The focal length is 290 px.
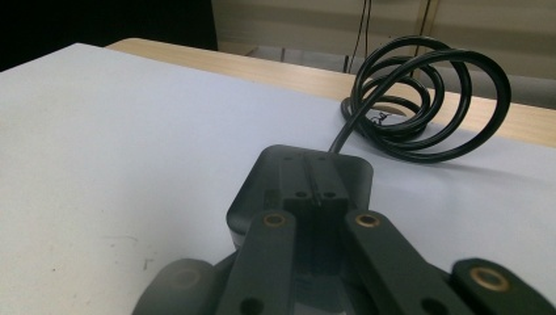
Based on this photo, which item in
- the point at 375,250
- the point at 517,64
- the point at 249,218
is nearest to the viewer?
the point at 375,250

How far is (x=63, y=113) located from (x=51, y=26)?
63.1 cm

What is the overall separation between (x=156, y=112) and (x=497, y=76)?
30.1cm

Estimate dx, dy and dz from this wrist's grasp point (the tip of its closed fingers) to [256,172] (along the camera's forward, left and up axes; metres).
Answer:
(0.025, 0.019, -0.001)

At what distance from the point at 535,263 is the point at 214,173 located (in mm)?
214

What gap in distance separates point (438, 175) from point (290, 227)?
7.42 inches

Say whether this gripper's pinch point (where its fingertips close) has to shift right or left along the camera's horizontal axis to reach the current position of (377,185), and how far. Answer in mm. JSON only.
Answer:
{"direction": "right", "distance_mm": 64}

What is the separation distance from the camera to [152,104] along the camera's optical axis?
0.323m

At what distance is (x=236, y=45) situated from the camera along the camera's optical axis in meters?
1.588

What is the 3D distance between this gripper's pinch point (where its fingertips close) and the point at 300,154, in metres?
0.021

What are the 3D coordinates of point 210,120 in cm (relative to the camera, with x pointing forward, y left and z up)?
(29.1, 6.8, 3.8)

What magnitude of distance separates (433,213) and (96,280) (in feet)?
0.710

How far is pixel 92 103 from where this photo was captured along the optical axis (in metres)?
0.339

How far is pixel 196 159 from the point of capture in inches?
9.69

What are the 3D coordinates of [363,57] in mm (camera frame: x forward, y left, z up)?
(1329, -404, 467)

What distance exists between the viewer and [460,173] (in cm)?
21.3

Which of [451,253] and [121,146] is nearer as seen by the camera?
[451,253]

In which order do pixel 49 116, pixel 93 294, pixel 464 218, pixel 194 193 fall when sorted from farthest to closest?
pixel 49 116
pixel 194 193
pixel 464 218
pixel 93 294

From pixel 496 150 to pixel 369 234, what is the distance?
0.227 metres

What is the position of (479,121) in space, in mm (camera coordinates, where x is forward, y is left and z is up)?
(284, -202, 36)

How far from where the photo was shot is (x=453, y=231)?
0.583 ft

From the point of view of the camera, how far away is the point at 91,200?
22.0 centimetres

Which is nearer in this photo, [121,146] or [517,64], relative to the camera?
[121,146]

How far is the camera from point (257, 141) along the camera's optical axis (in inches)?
10.15

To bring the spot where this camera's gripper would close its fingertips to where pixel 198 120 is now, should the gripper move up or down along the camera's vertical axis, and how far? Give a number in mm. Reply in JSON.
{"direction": "up", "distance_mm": 44}

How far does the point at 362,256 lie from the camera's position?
0.060 meters
